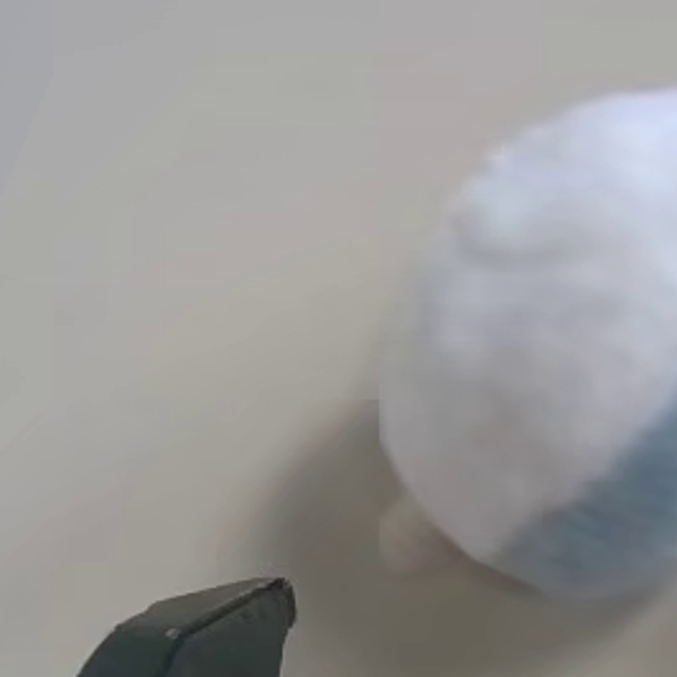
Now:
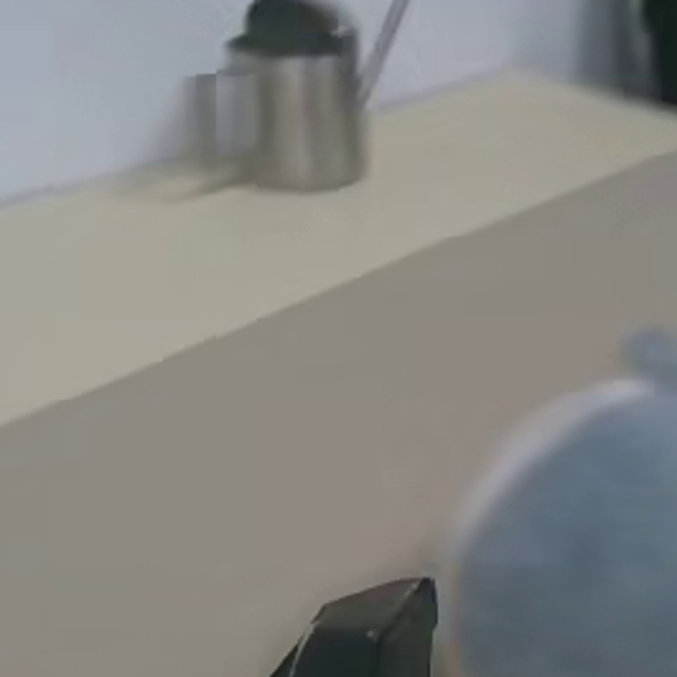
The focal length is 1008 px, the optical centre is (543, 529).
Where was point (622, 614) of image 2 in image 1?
moved
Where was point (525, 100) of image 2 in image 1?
out of view
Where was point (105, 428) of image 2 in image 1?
out of view
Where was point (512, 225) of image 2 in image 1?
out of view
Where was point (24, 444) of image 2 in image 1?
out of view
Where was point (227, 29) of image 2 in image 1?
out of view
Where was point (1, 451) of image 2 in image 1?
out of view
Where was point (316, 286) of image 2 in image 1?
out of view
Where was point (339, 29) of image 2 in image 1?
out of view
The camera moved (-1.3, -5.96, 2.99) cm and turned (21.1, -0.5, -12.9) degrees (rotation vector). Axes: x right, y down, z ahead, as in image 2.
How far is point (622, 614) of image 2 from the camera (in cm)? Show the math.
Same point in image 1: it moved, so can't triangulate
Estimated depth ≈ 22.1 cm
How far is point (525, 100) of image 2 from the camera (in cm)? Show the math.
Same point in image 1: out of view, so can't triangulate
Estimated depth ≈ 77.7 cm
